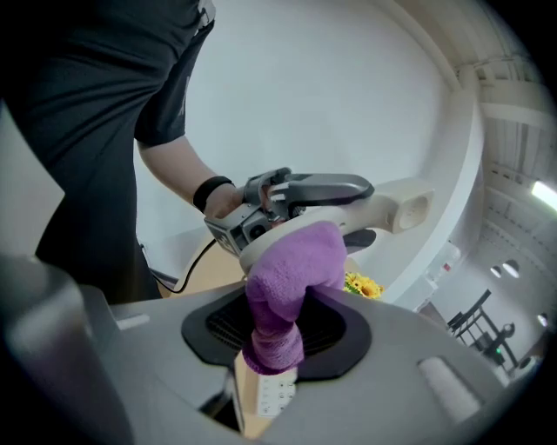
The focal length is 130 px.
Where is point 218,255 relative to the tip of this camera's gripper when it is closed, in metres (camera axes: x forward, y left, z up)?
(0.411, 0.250, -0.098)

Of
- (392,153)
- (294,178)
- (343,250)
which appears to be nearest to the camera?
(343,250)

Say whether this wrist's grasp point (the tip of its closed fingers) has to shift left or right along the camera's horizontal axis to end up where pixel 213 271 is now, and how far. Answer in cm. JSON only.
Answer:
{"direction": "left", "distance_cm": 23.8}

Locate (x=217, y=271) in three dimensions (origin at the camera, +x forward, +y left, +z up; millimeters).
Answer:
(448, 234, -196)

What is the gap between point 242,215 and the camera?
14.7 centimetres

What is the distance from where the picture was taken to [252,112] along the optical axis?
0.491 meters

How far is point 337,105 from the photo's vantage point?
49.1 centimetres

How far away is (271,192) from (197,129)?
25.29 inches

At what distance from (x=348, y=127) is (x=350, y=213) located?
691 mm

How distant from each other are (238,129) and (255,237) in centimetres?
59.3

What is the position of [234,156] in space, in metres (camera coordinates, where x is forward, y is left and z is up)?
(0.569, 0.213, 0.301)

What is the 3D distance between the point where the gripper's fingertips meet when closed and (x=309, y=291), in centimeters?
3.8

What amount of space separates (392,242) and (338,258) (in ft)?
3.984

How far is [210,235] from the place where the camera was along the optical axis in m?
0.598

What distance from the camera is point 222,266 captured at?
47.8cm

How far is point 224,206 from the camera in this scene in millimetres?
185

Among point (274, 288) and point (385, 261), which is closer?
point (274, 288)

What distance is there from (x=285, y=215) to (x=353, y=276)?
50.5cm

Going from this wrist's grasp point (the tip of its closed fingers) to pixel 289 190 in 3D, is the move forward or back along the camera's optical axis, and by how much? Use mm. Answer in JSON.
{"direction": "forward", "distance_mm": 33}

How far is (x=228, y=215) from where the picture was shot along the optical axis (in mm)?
152

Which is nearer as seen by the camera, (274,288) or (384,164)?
(274,288)

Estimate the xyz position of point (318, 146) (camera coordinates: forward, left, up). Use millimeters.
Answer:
(582, -188, 359)

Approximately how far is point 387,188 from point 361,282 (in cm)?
47.8

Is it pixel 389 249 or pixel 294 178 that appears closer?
pixel 294 178

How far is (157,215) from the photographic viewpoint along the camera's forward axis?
62.9cm

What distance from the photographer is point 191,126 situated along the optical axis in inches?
18.98

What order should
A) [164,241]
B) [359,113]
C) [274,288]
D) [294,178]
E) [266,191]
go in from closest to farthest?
1. [274,288]
2. [294,178]
3. [266,191]
4. [359,113]
5. [164,241]
